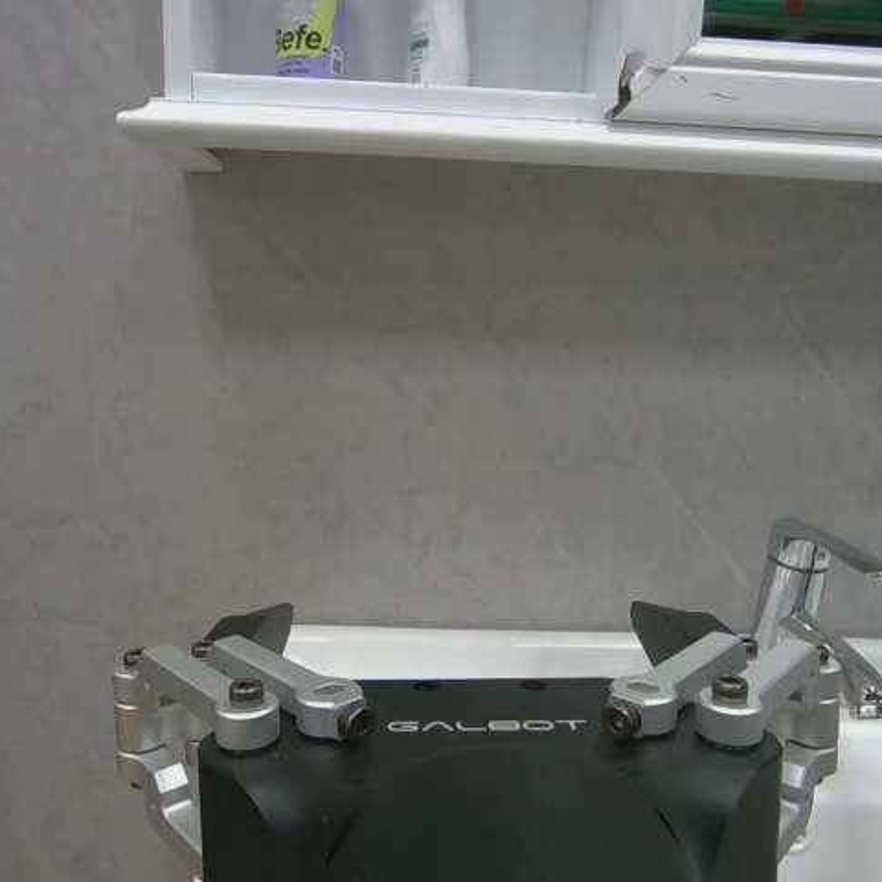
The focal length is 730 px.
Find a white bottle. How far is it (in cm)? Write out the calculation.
Location: (436, 63)
Opposite edges: (410, 43), (467, 43)
Size in pixels = 467 − 410 = 57 px
Real size ≈ 3.8 cm
Distance from the camera = focal length × real size ÷ size in pixels = 730 × 3.8 ÷ 57 = 48.7 cm
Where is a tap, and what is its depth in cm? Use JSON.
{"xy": [800, 552], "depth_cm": 51.7}
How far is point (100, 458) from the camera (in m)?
0.586
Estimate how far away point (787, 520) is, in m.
0.540
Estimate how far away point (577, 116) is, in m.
0.447
